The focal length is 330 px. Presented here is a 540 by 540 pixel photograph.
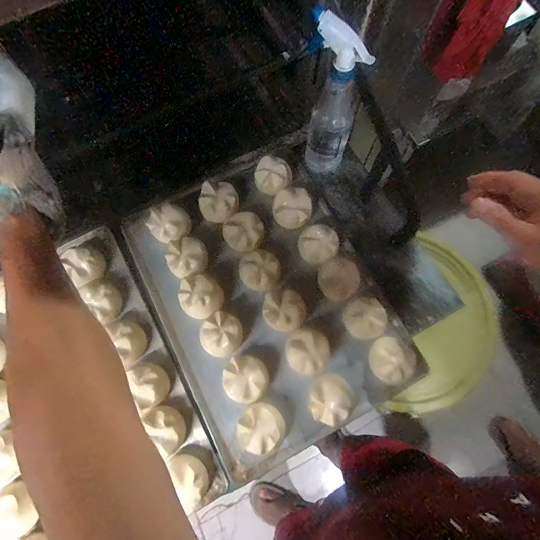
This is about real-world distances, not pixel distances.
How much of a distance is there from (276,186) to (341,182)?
132 mm

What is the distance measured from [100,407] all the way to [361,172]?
0.550 metres

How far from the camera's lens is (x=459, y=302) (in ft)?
1.804

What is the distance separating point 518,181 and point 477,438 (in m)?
1.122

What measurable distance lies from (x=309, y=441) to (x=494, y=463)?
1.014m

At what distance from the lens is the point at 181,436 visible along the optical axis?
0.462 metres

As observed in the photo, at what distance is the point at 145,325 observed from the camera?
525mm

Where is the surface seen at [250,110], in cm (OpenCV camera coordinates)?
(-3.4, -27.8, 58.3)

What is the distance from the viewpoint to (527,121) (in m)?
0.374

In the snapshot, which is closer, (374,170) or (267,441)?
(267,441)

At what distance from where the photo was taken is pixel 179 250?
0.522 meters

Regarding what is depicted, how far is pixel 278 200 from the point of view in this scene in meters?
0.562

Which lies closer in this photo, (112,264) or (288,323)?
(288,323)

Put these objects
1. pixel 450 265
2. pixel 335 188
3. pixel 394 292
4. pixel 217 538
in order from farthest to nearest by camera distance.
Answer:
1. pixel 217 538
2. pixel 450 265
3. pixel 335 188
4. pixel 394 292

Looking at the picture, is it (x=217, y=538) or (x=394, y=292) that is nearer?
(x=394, y=292)

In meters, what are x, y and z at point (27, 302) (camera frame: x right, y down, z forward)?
(-0.196, 0.026, 0.270)

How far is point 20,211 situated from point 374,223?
1.632 feet

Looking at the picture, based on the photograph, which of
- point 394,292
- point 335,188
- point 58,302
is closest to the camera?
point 58,302

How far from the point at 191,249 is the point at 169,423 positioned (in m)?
0.248

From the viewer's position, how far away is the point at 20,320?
25.7 centimetres

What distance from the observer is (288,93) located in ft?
1.766

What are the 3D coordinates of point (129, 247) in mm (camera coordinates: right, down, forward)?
(-234, -38, 557)

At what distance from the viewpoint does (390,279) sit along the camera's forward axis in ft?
1.827
